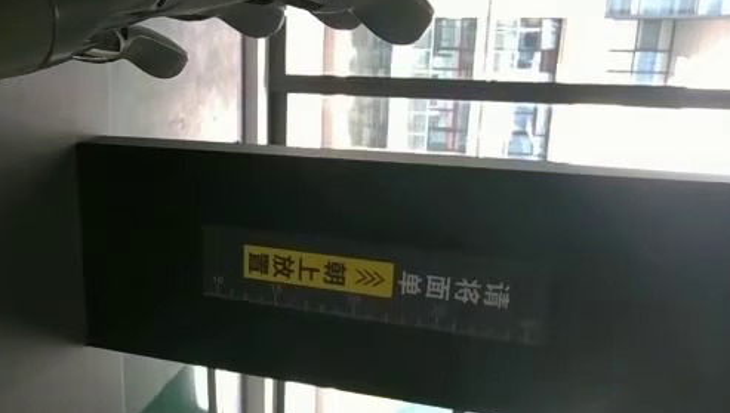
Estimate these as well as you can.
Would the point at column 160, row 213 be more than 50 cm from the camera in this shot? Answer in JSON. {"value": false}
